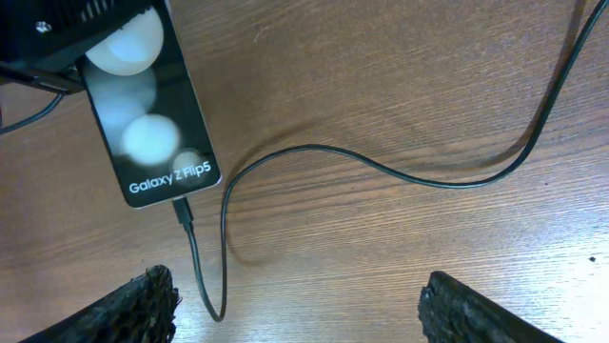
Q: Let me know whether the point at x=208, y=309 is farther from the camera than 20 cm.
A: Yes
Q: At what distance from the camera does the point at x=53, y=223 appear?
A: Somewhere near 42.5 cm.
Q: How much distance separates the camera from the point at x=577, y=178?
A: Estimated at 21.7 cm.
